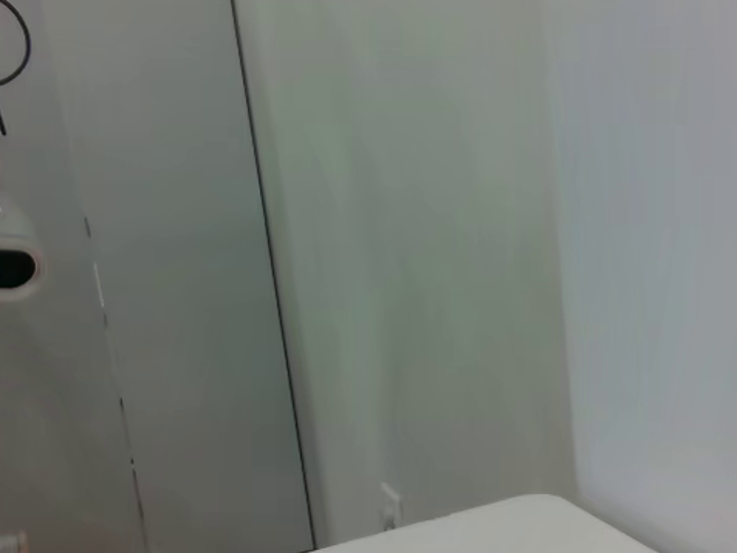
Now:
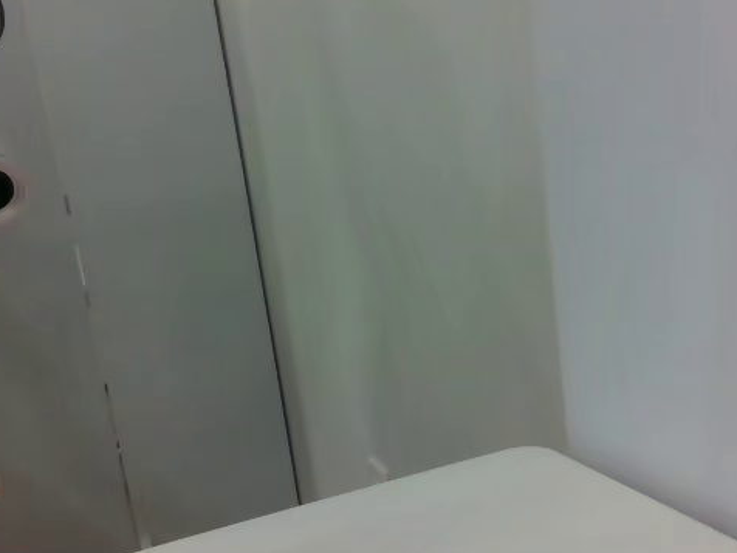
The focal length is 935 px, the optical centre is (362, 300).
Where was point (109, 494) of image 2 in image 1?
[122, 514]
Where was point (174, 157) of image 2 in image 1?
[193, 182]
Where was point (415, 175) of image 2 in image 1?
[431, 212]
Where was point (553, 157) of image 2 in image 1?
[565, 214]
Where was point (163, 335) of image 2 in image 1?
[179, 357]
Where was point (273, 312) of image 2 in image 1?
[288, 336]
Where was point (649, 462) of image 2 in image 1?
[656, 518]
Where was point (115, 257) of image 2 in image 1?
[133, 280]
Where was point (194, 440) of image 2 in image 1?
[207, 462]
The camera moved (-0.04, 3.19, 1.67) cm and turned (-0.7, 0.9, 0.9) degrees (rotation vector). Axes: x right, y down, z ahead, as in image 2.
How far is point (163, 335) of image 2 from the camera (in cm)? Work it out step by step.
In image 1: (179, 357)
Lens distortion: small
Without the rotation = (179, 357) rotated by (0.7, -0.9, -0.9) degrees = (165, 349)
Disparity in y = 349 - 335 = 14 px
Pixels from centre = 349 - 300 = 49 px
Depth = (focal length * move down - pixels from centre * move ahead) / disparity = (935 * 3.19 - 49 * 1.67) / 14 = (2982.65 - 81.83) / 14 = 2900.82 / 14 = 207.2 cm
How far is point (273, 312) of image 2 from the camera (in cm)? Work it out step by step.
In image 1: (288, 336)
Lens distortion: small
Without the rotation = (288, 336) rotated by (0.7, -0.9, -0.9) degrees = (274, 326)
Disparity in y = 326 - 312 = 14 px
Pixels from centre = 326 - 300 = 26 px
Depth = (focal length * move down - pixels from centre * move ahead) / disparity = (935 * 3.19 - 26 * 1.67) / 14 = (2982.65 - 43.42) / 14 = 2939.23 / 14 = 209.9 cm
